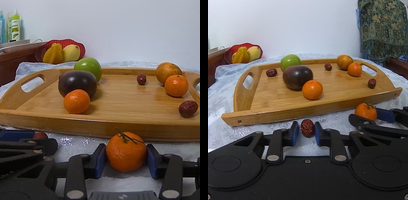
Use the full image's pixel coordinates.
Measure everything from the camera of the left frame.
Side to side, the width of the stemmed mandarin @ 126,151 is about 3.3 centimetres.
